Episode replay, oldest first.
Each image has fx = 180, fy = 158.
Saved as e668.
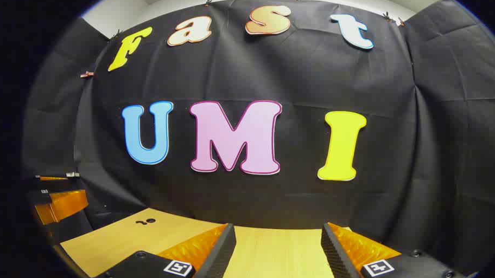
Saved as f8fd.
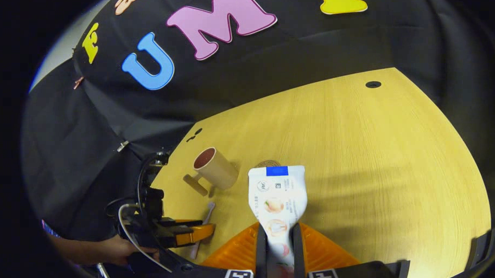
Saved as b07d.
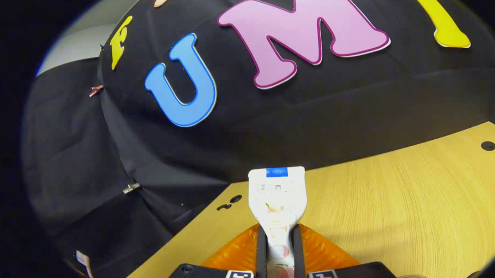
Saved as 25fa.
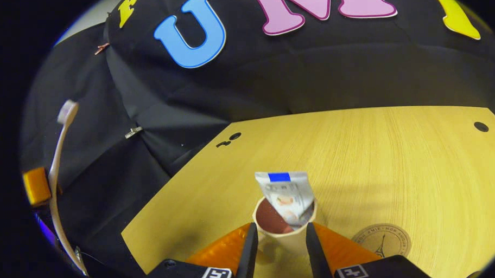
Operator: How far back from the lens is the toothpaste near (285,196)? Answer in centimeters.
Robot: 14.0
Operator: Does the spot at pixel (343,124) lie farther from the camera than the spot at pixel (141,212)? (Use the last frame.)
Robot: no
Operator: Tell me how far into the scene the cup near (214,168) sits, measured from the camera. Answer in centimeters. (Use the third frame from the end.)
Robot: 41.4
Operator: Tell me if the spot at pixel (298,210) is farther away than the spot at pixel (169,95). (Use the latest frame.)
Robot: no
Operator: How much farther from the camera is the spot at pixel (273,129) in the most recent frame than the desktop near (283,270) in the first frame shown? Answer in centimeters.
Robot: 24.1
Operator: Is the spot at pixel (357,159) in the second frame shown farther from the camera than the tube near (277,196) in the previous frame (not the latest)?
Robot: yes
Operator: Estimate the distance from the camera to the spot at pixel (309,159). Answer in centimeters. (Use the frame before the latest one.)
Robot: 52.9
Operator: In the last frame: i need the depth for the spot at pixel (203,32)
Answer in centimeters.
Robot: 48.1
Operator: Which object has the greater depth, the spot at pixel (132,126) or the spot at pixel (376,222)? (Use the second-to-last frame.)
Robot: spot at pixel (132,126)
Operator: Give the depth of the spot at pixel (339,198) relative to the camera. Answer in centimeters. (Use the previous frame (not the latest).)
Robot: 34.1
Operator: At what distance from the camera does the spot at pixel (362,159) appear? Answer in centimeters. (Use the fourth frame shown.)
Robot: 30.1
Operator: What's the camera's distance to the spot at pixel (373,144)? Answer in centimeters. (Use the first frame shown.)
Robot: 54.6
